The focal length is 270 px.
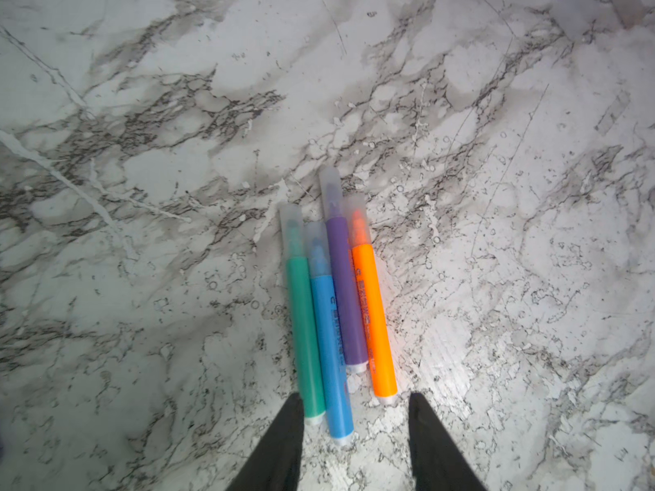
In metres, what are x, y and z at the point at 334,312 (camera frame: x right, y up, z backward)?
(0.006, -0.041, -0.181)

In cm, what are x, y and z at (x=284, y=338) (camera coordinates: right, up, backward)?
(-2.8, -5.9, -18.7)

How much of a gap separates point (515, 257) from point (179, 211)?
0.829ft

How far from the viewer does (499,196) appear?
0.701 ft

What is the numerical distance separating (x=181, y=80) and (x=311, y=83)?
3.87 inches

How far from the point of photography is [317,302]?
18.2 centimetres

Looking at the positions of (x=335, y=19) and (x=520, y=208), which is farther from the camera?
(x=335, y=19)

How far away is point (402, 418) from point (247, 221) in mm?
166

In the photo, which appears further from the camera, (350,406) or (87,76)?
(87,76)

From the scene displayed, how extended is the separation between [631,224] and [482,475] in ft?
0.760

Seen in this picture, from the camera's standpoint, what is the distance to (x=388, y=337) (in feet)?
0.621

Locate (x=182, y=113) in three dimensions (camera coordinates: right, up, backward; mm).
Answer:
(-106, 92, -217)

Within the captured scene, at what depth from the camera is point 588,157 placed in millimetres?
225

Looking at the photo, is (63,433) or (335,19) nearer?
(63,433)

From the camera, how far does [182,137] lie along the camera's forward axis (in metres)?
0.213

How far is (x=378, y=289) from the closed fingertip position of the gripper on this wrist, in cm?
9.7

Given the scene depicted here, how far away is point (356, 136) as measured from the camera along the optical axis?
21.9 cm

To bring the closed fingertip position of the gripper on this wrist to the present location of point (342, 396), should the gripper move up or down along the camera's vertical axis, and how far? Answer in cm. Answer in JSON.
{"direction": "down", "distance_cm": 3.6}

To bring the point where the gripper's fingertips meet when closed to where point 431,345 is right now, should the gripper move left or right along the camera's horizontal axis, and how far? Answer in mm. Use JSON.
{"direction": "right", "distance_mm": 65}

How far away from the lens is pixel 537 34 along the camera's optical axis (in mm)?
249

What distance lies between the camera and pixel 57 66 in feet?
0.722

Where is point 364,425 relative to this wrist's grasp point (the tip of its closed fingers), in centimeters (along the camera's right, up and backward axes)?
(1.6, -5.9, -8.4)

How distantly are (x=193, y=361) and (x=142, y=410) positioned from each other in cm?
3.7

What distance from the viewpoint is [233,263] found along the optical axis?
19.6 cm

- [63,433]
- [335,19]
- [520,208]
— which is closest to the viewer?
[63,433]

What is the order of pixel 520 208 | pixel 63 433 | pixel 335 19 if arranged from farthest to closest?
pixel 335 19 > pixel 520 208 > pixel 63 433

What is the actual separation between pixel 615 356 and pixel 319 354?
0.751 ft
